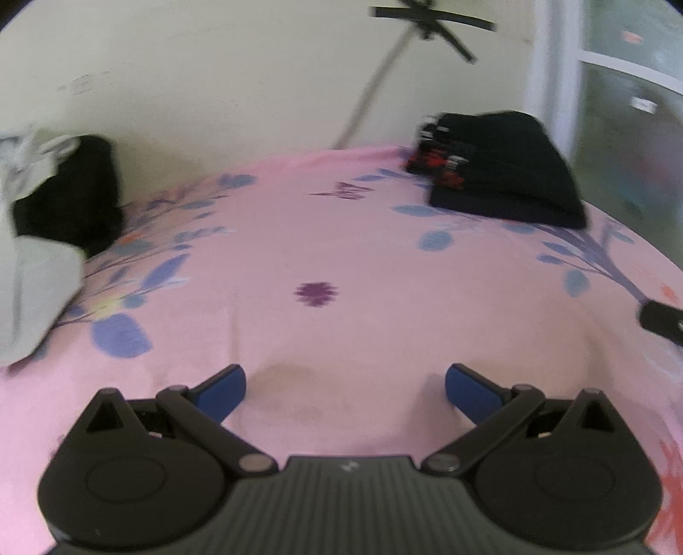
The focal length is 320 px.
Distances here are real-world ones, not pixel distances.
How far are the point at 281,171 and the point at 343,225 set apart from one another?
0.201 metres

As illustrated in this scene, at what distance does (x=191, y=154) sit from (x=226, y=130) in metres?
0.060

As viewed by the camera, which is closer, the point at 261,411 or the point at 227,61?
the point at 261,411

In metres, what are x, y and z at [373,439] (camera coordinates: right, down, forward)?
(0.010, 0.066, 0.132)

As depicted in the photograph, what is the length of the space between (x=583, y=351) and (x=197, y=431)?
211mm

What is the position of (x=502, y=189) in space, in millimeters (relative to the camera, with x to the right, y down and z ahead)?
(157, -105, 291)

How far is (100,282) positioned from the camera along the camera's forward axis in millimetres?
233

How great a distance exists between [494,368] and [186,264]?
9.70 inches

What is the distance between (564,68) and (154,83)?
0.669m

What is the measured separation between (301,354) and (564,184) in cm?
33.2

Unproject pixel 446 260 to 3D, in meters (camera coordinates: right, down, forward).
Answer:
(0.075, -0.024, 0.241)

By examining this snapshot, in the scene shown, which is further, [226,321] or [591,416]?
[226,321]

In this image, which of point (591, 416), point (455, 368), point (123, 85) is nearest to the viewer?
point (591, 416)

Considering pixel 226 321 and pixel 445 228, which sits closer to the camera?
pixel 226 321

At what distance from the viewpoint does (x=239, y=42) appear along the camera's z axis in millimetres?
308

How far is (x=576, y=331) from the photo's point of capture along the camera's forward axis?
0.175 metres

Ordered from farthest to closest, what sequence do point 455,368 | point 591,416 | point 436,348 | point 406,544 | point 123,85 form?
1. point 123,85
2. point 436,348
3. point 455,368
4. point 591,416
5. point 406,544

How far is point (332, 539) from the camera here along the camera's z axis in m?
0.039

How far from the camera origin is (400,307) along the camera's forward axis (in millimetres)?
200

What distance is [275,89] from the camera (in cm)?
36.9

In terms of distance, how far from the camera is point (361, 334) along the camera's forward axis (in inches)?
7.20

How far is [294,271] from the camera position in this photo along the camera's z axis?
234mm

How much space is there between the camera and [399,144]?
47.6cm
